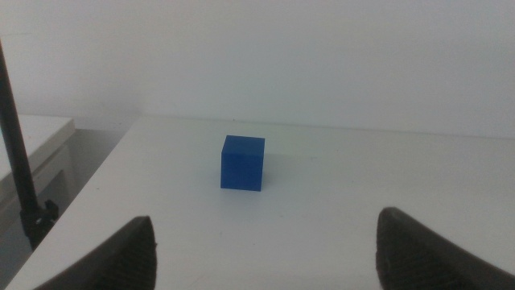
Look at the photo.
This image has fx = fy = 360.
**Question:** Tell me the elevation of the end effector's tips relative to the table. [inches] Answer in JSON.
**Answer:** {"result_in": 7.0}

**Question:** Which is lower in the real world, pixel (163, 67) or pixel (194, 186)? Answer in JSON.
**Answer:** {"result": "pixel (194, 186)"}

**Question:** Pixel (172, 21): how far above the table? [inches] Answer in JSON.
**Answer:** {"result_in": 6.6}

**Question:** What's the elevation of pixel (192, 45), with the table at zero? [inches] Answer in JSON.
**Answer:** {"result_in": 5.2}

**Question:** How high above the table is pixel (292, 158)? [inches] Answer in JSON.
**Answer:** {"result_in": 0.0}

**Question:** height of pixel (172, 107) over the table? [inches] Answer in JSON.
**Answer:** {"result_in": 0.8}

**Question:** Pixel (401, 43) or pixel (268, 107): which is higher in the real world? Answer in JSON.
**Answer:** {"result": "pixel (401, 43)"}

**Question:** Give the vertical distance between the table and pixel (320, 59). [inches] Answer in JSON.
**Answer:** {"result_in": 4.8}

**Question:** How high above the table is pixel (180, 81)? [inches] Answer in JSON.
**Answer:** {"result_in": 2.7}

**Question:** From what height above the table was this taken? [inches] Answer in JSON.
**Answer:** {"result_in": 10.2}

